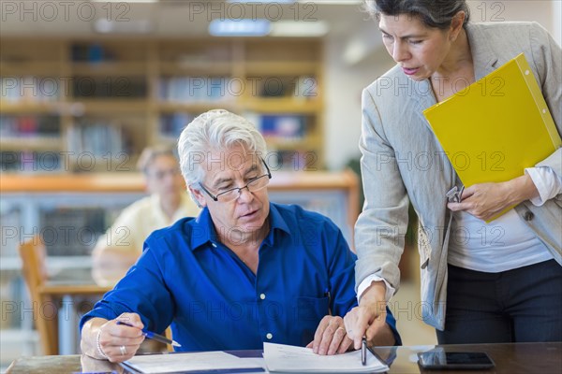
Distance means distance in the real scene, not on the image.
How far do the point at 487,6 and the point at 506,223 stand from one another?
43.5 inches

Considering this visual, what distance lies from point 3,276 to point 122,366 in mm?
2592

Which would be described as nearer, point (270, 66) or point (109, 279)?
point (109, 279)

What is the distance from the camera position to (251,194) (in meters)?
1.85

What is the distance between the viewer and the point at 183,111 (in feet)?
28.2

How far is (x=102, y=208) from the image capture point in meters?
3.91

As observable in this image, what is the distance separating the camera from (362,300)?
1575 millimetres

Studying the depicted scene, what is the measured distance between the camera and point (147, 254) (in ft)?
6.12

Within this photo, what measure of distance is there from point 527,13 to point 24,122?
7.06m

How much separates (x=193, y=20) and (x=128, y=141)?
1.79 meters

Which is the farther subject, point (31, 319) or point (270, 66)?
point (270, 66)

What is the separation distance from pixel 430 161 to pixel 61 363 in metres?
0.88

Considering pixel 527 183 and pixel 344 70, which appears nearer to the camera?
pixel 527 183

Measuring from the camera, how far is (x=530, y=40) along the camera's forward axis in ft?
5.26

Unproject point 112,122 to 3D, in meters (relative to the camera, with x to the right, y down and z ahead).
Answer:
(-1.90, -0.74, 8.64)

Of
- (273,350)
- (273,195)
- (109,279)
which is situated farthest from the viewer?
(273,195)

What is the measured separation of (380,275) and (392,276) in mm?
38

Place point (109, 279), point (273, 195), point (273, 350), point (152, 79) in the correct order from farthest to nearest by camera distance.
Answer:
point (152, 79) > point (273, 195) > point (109, 279) > point (273, 350)

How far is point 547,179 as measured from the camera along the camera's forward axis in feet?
5.13

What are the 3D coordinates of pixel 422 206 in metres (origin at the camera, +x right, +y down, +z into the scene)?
(0.31, 0.04, 1.67)

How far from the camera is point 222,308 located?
1.82 m

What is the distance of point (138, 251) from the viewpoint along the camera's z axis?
363 centimetres

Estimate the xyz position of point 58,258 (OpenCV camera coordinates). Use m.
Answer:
(-1.16, 0.38, 4.00)
